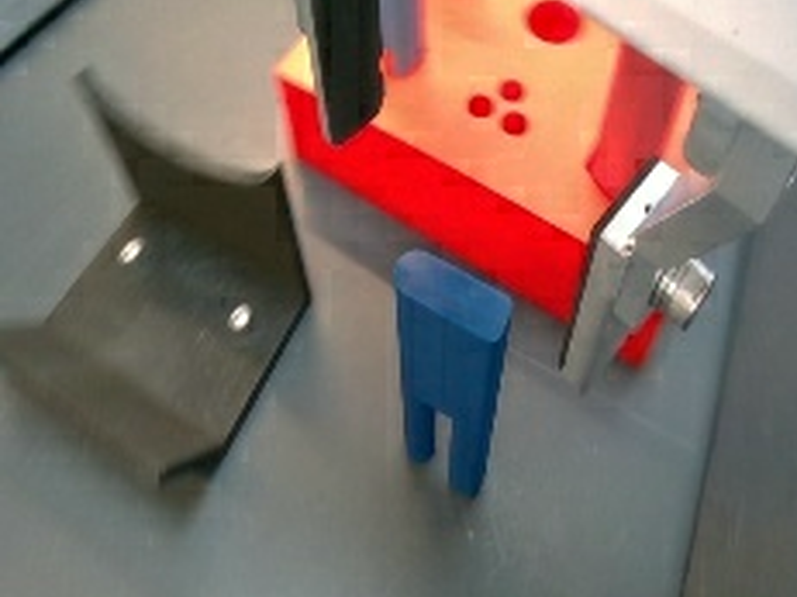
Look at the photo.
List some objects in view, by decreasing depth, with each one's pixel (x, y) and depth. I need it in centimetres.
- black metal bracket: [163, 346], 27.5 cm
- blue plastic peg: [453, 326], 17.0 cm

